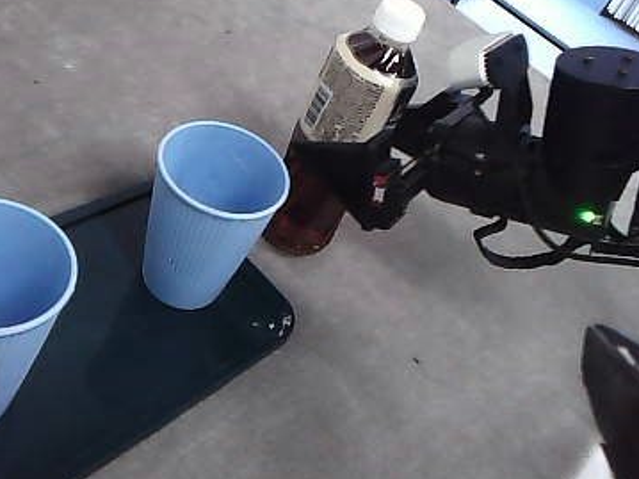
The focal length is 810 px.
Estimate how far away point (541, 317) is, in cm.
67.3
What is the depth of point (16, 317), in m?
0.437
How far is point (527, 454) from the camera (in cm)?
56.2
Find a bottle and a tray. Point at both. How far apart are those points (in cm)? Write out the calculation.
Bottle: pixel (369, 77), depth ≈ 52.6 cm
Tray: pixel (127, 362), depth ≈ 49.7 cm
Offset across the image ≈ 23.4 cm
Depth offset = 52.6 − 49.7 = 2.9 cm
Total distance = √(offset across the image² + depth offset²) = √(23.4² + 2.9²) = 23.6 cm
